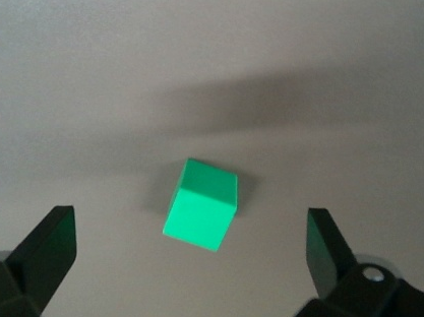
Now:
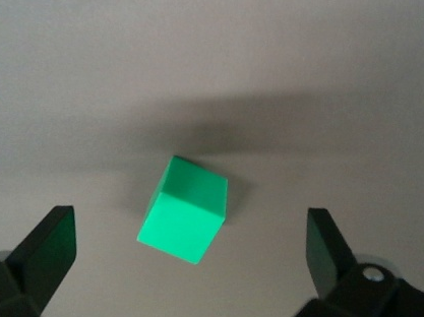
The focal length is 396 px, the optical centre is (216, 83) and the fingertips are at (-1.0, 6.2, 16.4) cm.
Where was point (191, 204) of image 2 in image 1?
[207, 196]
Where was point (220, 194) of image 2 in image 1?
[231, 187]
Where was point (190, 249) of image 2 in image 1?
[209, 237]
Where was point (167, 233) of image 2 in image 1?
[188, 224]
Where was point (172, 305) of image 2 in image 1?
[196, 292]
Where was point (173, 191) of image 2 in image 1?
[190, 186]
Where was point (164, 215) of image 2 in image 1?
[184, 208]
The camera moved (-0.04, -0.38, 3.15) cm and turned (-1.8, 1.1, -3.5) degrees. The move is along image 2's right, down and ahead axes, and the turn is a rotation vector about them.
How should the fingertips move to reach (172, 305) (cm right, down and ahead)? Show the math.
Match in image 1: (196, 292)
Lens distortion: small
Without the rotation = (196, 292) rotated by (1.8, -1.1, 3.5) degrees = (177, 275)
Shift in y = 275 − 305 = -30 px
Pixels from centre = 275 − 83 = 192 px
Depth = (focal length × move down − pixels from centre × move ahead) / shift = (396 × (-0.38) − 192 × 3.15) / (-30) = (-150.48 − 604.8) / (-30) = -755.28 / (-30) = 25.2 cm
Right of the camera ≈ -2.9 cm
Down from the camera ≈ 14.3 cm
From the fingertips = (right, down, depth) − fingertips = (-2.9, 14.3, 25.2) − (-1.0, 6.2, 16.4) = (-1.9, 8.1, 8.8) cm
Would closing now pinch that exact spot? no
